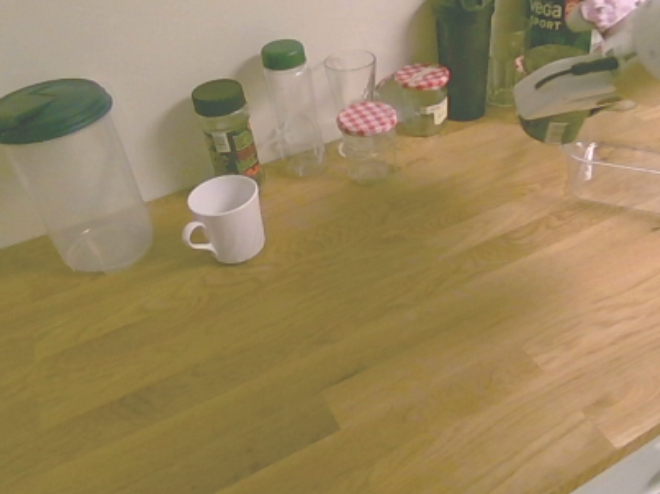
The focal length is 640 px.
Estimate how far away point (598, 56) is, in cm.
58.7
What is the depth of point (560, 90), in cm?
57.9
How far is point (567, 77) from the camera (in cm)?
57.0
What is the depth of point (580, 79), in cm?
57.7
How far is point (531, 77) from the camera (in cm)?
60.6
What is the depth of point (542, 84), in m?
0.58
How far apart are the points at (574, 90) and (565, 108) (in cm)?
5.6
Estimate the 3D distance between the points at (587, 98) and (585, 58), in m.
0.05
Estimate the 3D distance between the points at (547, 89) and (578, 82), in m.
0.03
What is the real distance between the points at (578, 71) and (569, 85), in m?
0.02
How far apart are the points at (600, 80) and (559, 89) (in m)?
0.04
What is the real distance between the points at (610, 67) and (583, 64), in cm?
2.8
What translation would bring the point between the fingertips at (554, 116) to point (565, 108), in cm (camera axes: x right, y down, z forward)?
-1.8, 1.1, -13.2
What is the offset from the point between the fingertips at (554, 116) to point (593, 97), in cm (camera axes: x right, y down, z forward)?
0.7, 0.2, -14.3
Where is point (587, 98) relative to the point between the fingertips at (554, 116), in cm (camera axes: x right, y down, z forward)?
0.0, 0.4, -14.6
